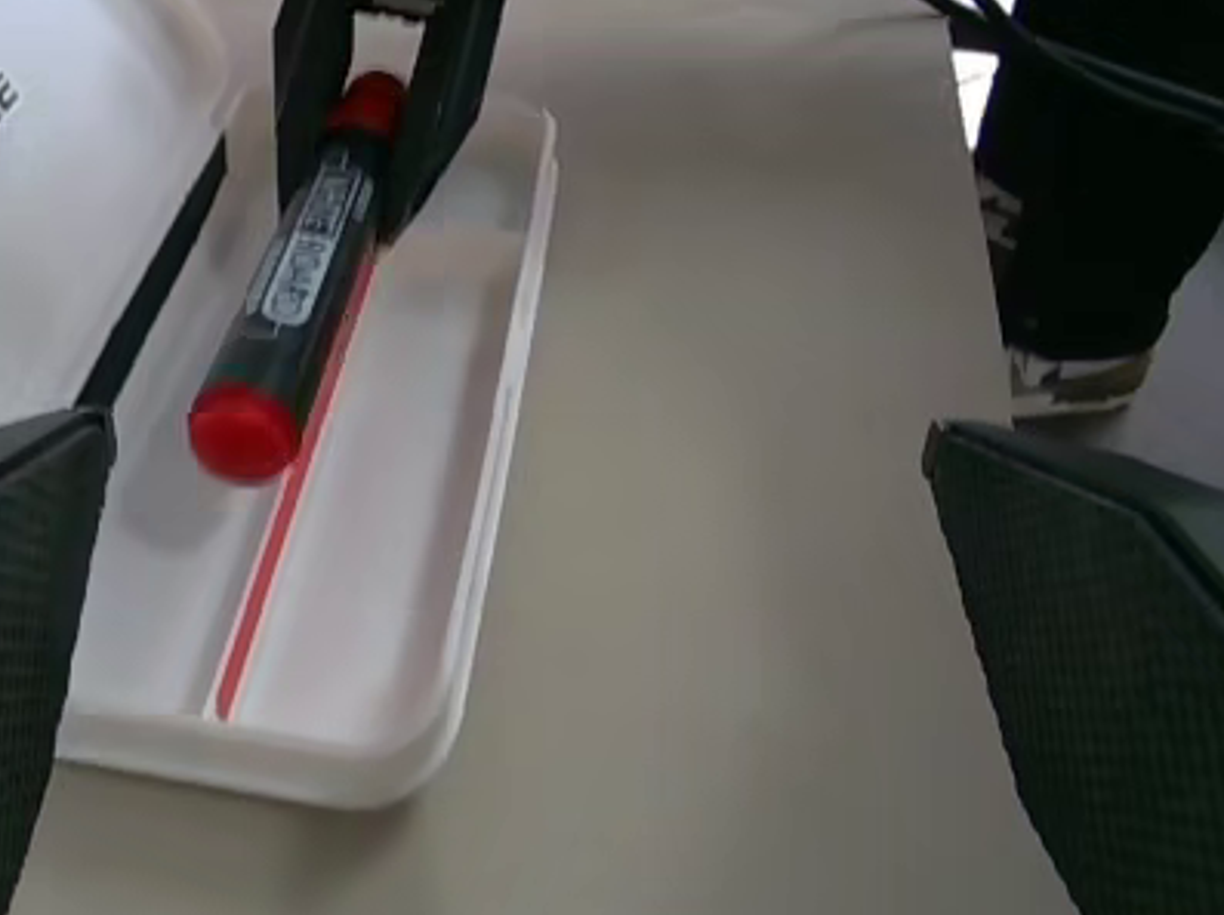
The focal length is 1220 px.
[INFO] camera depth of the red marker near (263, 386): 212 millimetres
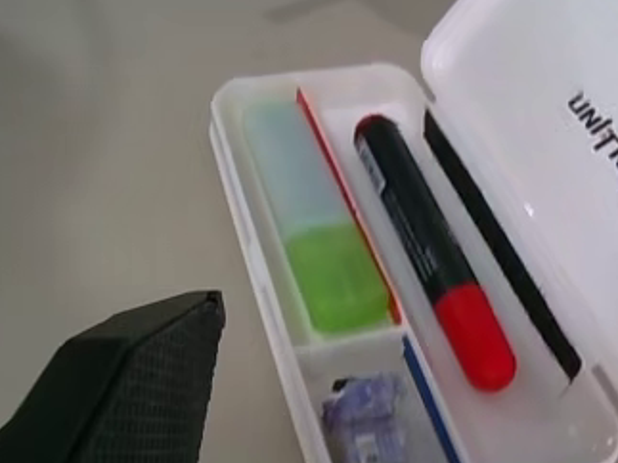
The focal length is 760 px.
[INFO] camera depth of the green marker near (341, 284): 249 millimetres
